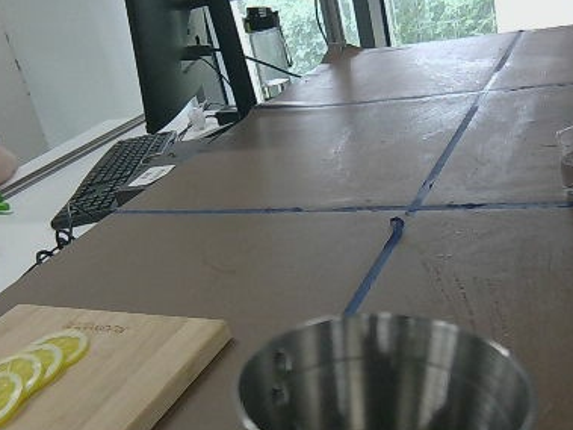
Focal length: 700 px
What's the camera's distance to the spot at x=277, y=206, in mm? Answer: 807 mm.
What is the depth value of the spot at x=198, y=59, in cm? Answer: 131.5 cm.
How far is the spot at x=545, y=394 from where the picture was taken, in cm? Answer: 42.6 cm.
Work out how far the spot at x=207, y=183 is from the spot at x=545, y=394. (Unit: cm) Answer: 59.6 cm.
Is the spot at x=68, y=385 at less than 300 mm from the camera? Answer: Nope.
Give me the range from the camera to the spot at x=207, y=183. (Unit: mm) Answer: 938 mm.
